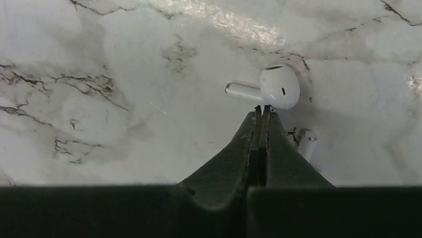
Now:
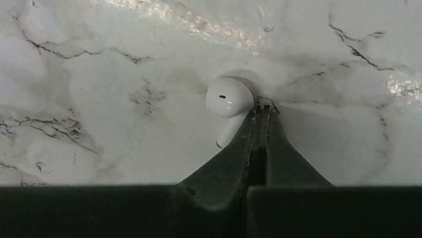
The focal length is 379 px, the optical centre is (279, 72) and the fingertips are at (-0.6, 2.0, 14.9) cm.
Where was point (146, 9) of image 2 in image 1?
out of view
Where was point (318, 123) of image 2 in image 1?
[348, 81]
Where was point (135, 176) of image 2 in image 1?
[164, 135]
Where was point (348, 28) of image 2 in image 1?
out of view
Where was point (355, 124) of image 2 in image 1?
[385, 82]
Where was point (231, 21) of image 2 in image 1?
out of view
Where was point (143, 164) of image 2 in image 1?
[173, 122]
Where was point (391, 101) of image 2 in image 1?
out of view
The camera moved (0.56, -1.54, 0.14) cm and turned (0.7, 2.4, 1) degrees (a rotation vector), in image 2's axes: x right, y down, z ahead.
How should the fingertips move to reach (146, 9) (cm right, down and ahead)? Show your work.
Same point in image 1: out of view, so can't triangulate
Depth by eye ≈ 14.5 cm
Right of the camera = (x − centre x) × depth / focal length = (146 − 279) × 14.5 / 379 = -5.1 cm
Down from the camera = (y − centre y) × depth / focal length = (9 − 72) × 14.5 / 379 = -2.4 cm
Offset = (right, down, depth) − fingertips = (-5.1, -2.4, 14.5) − (-0.6, 2.0, 14.9) = (-4.5, -4.4, -0.4) cm
Between the fingers? no
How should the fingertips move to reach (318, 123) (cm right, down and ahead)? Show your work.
Same point in image 1: (348, 81)
Lens distortion: small
Corrected for the turn = (348, 81) rotated by (-0.7, -2.4, -1) degrees = (332, 84)
Parallax in y = 84 − 123 = -39 px
Pixels from centre = 84 − 72 = 12 px
Depth = (focal length × move down − pixels from centre × move ahead) / parallax = (379 × (-1.54) − 12 × 0.14) / (-39) = (-583.66 − 1.68) / (-39) = -585.34 / (-39) = 15.0 cm
Right of the camera = (x − centre x) × depth / focal length = (318 − 279) × 15.0 / 379 = 1.5 cm
Down from the camera = (y − centre y) × depth / focal length = (123 − 72) × 15.0 / 379 = 2.0 cm
Offset = (right, down, depth) − fingertips = (1.5, 2.0, 15.0) − (-0.6, 2.0, 14.9) = (2.1, 0.0, 0.1) cm
Between the fingers? maybe
